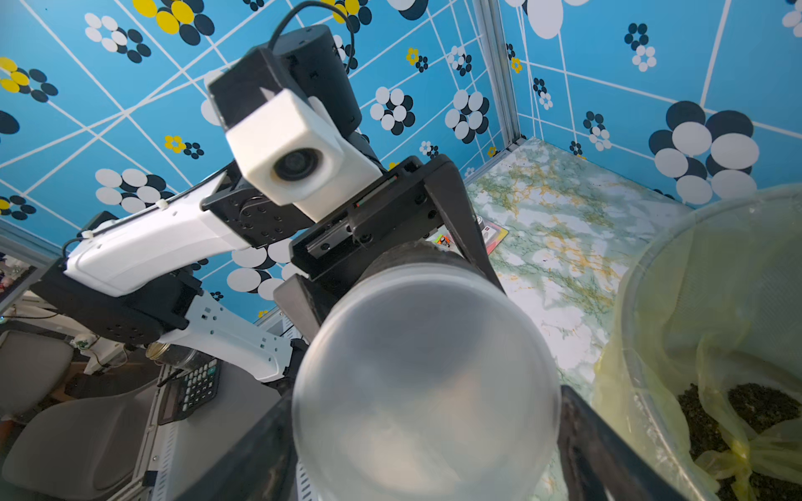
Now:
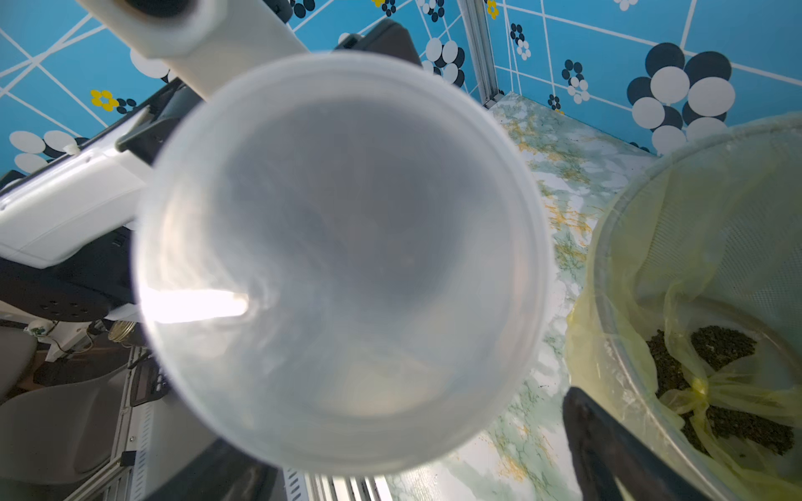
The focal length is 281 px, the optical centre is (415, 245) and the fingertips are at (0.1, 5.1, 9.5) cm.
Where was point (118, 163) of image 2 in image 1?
[199, 219]
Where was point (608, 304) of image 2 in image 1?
[637, 359]
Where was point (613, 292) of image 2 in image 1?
[641, 346]
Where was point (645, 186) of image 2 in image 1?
[669, 243]
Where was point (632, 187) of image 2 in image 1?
[656, 243]
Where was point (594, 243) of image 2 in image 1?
[620, 296]
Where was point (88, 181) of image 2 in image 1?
[171, 230]
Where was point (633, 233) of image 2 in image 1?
[659, 287]
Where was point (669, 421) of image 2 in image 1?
[704, 483]
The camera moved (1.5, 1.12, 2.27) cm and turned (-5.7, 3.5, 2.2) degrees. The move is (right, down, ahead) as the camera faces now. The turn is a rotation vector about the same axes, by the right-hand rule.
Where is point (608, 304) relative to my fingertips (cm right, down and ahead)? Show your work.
Match in image 1: (637, 359)
Lens distortion: small, but non-square pixels can throw off triangulation
Depth ≈ 19.3 cm
Right of the camera ≈ 13.2 cm
Down from the camera ≈ 3.8 cm
From the fingertips = (right, down, depth) - fingertips = (13.2, 3.8, 19.3) - (0.1, 5.1, 9.5) = (13.1, -1.3, 9.8) cm
Between the fingers? no
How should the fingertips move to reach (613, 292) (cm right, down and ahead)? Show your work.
Match in image 1: (641, 346)
Lens distortion: small, but non-square pixels can throw off triangulation
Depth ≈ 20.2 cm
Right of the camera ≈ 14.2 cm
Down from the camera ≈ 3.1 cm
From the fingertips = (right, down, depth) - fingertips = (14.2, 3.1, 20.2) - (0.1, 5.1, 9.5) = (14.1, -2.0, 10.7) cm
Between the fingers? no
